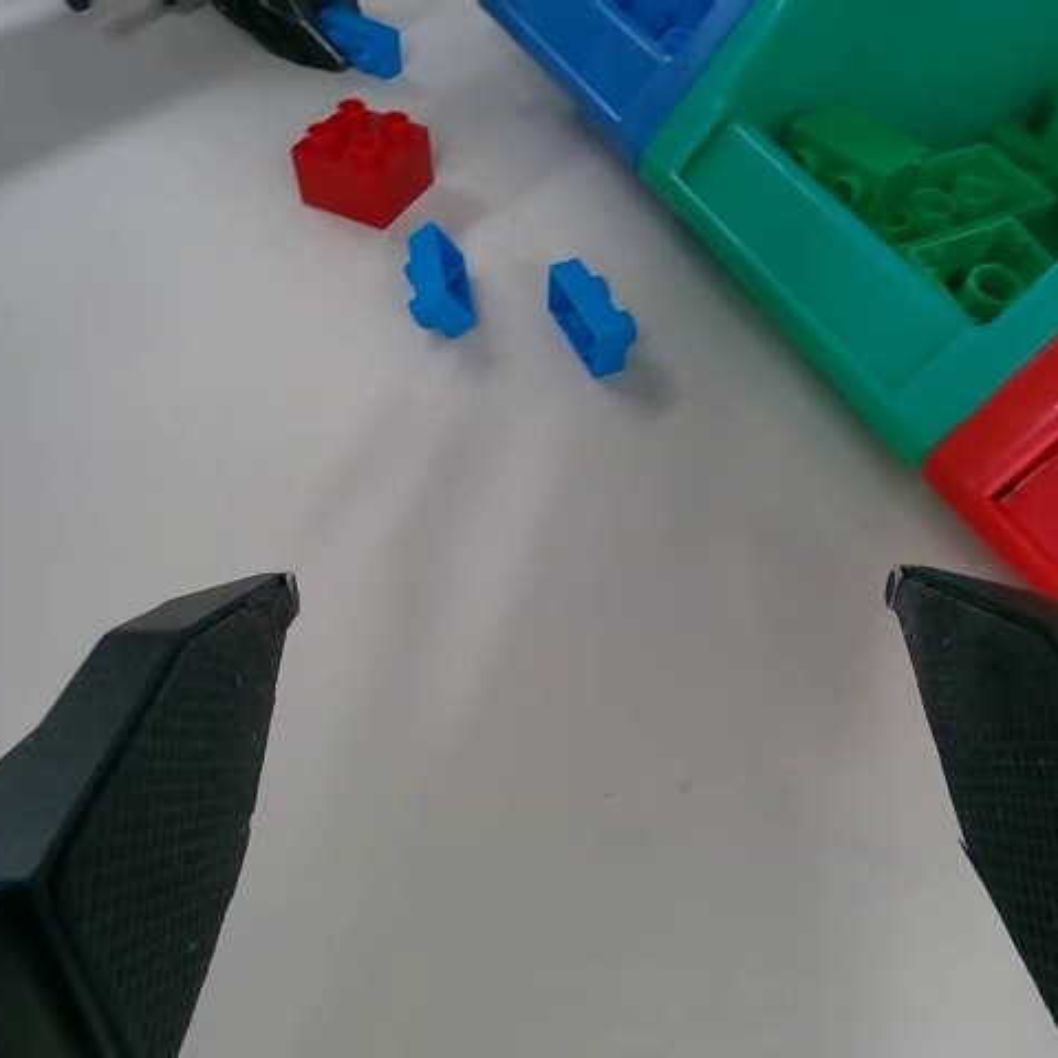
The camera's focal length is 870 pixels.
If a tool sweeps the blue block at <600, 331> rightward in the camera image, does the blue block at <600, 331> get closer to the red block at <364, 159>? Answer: No.
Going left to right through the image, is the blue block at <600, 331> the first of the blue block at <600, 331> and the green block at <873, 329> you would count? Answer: Yes.
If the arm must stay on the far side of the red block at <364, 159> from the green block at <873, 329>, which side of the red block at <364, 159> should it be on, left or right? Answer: Left.
